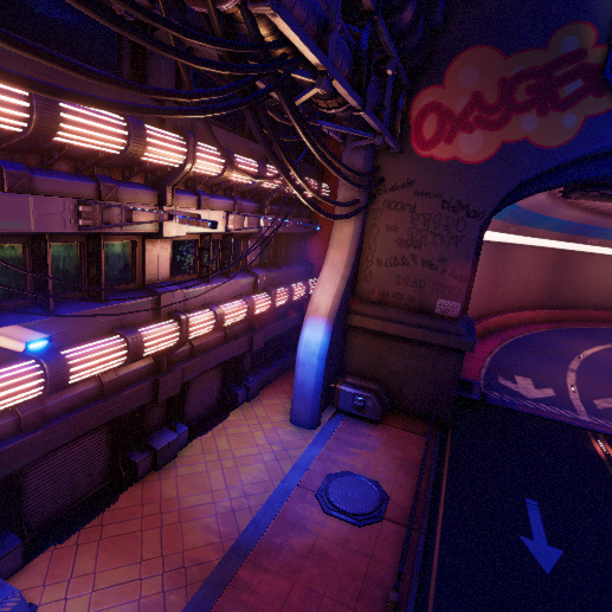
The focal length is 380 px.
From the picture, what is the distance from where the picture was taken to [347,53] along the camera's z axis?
876cm

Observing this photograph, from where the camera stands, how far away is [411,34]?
36.4 feet

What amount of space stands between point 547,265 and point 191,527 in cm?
3994

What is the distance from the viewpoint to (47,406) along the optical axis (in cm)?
848

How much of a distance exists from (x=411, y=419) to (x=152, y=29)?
15.5m

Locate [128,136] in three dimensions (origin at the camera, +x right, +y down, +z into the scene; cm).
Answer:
(-358, -344, 793)

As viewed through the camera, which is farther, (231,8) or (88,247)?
(88,247)

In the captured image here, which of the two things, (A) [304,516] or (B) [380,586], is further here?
(A) [304,516]

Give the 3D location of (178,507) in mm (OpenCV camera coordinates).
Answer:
(-3372, 5363, 10325)

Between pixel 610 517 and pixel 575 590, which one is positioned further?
pixel 610 517

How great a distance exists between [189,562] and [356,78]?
12204mm

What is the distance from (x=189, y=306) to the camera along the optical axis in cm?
1160

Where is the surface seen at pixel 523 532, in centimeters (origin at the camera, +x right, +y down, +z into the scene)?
(637, 659, 1069)

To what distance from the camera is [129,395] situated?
1014 cm

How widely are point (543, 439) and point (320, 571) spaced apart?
39.8ft

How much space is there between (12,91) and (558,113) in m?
15.2

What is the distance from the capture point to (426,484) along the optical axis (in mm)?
12035

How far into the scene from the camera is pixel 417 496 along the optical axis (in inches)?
382

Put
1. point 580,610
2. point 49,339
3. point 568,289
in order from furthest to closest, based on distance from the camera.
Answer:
1. point 568,289
2. point 580,610
3. point 49,339

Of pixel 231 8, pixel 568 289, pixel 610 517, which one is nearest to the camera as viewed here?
pixel 231 8

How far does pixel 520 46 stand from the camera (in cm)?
1281

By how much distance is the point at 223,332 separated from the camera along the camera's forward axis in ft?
46.3

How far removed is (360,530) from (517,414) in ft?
38.5
